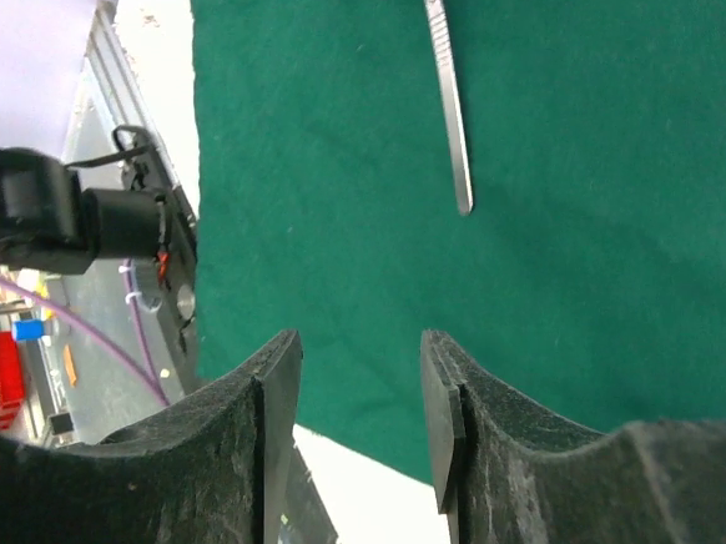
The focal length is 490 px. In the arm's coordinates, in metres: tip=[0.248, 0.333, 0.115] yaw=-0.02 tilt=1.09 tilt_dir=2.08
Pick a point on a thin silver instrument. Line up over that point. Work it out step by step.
Thin silver instrument: at (437, 16)
Where the gripper would land: (508, 317)
Offset right in the picture ~ -0.032 m
Offset up in the picture ~ 0.140 m
Picture right, in the arm's axes = (cos(yaw), sin(yaw)) = (cos(-0.02), sin(-0.02)) = (1.000, -0.020)
Picture up, in the arm's axes = (-sin(yaw), cos(yaw)) = (0.020, 1.000)
Move = offset right * picture right + offset up * picture up = -0.032 * (1.000, -0.020) + 0.140 * (0.020, 1.000) = (-0.029, 0.141) m
New position = tip + move = (0.248, 0.333) + (-0.029, 0.141) = (0.219, 0.474) m
Length of the move = sqrt((-0.029)**2 + 0.141**2) = 0.144 m
Lined up before the move (within 0.02 m)? 0.144 >= 0.02, so no
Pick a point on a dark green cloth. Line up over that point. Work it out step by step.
Dark green cloth: at (609, 275)
Where the gripper would land: (508, 317)
Offset right in the picture ~ 0.043 m
Offset up in the picture ~ 0.019 m
Picture right, in the arm's axes = (cos(yaw), sin(yaw)) = (cos(-0.02), sin(-0.02)) = (1.000, -0.020)
Picture up, in the arm's axes = (-sin(yaw), cos(yaw)) = (0.020, 1.000)
Move = offset right * picture right + offset up * picture up = 0.043 * (1.000, -0.020) + 0.019 * (0.020, 1.000) = (0.043, 0.018) m
New position = tip + move = (0.248, 0.333) + (0.043, 0.018) = (0.291, 0.351) m
Length of the move = sqrt(0.043**2 + 0.018**2) = 0.047 m
Lined up before the move (within 0.02 m)? 0.047 >= 0.02, so no
